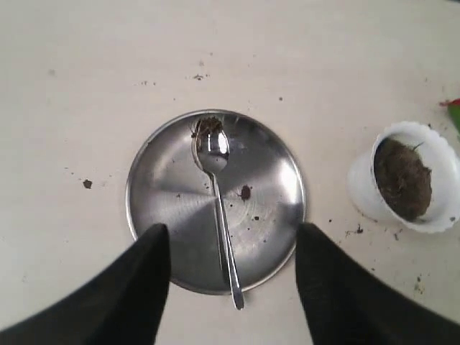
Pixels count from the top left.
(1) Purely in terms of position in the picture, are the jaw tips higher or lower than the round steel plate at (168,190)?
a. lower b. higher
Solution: a.
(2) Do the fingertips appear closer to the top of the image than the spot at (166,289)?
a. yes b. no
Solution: a.
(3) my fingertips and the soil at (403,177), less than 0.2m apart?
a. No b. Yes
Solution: a.
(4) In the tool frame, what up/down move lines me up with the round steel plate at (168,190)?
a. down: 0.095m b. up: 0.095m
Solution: a.
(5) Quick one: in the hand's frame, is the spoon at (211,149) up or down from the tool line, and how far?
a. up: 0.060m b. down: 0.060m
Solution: b.
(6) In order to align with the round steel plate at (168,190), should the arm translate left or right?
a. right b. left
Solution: b.
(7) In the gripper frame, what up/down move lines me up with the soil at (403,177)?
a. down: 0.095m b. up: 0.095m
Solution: a.
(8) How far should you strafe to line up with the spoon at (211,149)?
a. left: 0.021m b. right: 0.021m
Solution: a.
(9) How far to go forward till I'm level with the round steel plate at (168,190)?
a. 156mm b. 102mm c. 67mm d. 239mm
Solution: d.
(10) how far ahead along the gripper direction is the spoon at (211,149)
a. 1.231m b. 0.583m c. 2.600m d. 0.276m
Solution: d.
